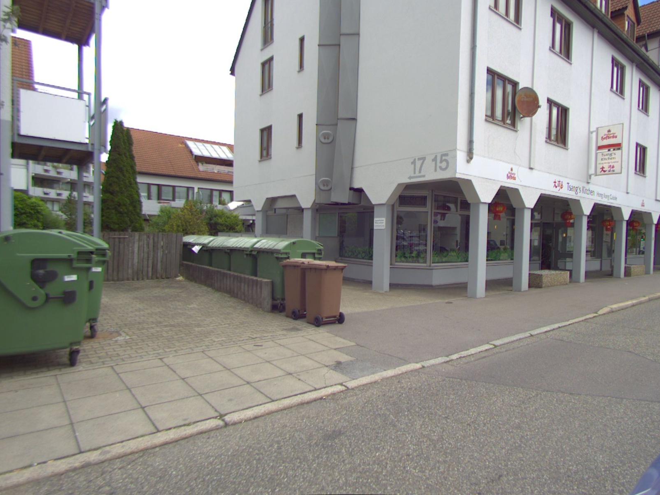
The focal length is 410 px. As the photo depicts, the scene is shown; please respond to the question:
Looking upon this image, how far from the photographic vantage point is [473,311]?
27.7 feet

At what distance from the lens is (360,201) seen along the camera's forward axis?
13001 mm

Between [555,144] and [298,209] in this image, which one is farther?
[298,209]

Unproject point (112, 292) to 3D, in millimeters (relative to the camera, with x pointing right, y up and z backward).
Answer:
(-4855, -972, -9434)

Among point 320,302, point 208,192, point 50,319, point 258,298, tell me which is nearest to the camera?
point 50,319

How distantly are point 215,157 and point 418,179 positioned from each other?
112 ft

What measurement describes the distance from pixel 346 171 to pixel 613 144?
946cm

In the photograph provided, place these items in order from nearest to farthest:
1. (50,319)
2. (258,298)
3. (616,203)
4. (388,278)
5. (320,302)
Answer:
(50,319), (320,302), (258,298), (388,278), (616,203)

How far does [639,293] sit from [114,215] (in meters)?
17.4

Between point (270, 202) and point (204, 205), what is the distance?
1506 cm

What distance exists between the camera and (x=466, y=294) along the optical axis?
1080cm

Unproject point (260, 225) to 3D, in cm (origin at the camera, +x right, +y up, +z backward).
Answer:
(-302, 92, -1798)

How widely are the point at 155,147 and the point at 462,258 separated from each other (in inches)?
1202

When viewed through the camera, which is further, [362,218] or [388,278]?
[362,218]

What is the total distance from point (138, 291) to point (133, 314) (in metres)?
2.48

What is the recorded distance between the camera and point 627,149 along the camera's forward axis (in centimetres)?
1653

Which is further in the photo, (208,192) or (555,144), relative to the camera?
(208,192)

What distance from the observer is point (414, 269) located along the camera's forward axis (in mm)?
13178

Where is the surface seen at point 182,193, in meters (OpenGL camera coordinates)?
(-12.23, 4.35, -34.81)

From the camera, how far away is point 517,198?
11.9 meters

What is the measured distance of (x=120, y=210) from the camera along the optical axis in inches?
607

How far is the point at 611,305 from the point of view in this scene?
930cm

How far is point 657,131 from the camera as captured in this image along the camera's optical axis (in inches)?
743
